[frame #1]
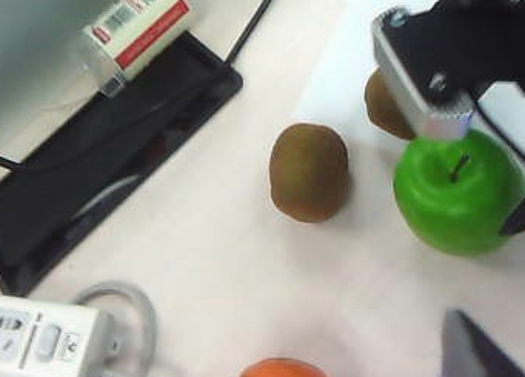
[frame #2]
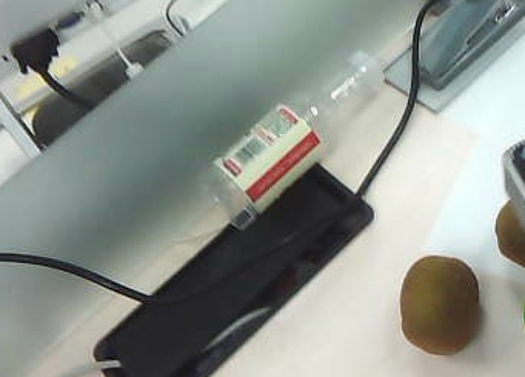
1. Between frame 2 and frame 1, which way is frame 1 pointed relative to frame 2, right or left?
right
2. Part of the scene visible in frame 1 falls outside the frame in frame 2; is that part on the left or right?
right
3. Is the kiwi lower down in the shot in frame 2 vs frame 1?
yes
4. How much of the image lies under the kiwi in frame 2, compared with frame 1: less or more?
less
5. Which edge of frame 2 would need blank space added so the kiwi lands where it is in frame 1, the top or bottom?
bottom
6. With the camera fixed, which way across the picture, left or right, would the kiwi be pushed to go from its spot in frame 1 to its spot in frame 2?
right
